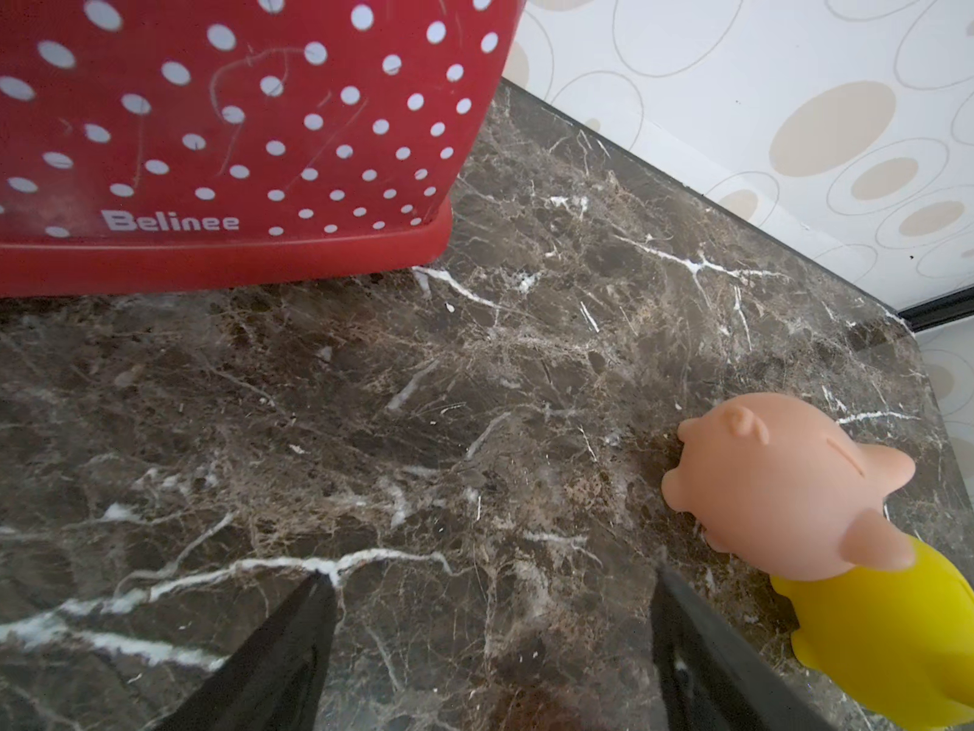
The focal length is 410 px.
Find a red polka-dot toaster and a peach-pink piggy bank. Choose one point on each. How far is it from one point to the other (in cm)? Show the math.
Red polka-dot toaster: at (150, 145), depth ≈ 12.9 cm
Peach-pink piggy bank: at (783, 488), depth ≈ 23.7 cm
Offset across the image ≈ 30.8 cm
Depth offset = 23.7 - 12.9 = 10.8 cm
Straight-line distance = √(offset across the image² + depth offset²) = √(30.8² + 10.8²) = 32.6 cm
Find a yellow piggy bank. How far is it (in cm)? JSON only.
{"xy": [896, 633], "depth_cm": 25.6}
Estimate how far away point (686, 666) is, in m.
0.079
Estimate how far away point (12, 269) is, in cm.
15.3
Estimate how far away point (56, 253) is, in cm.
15.4
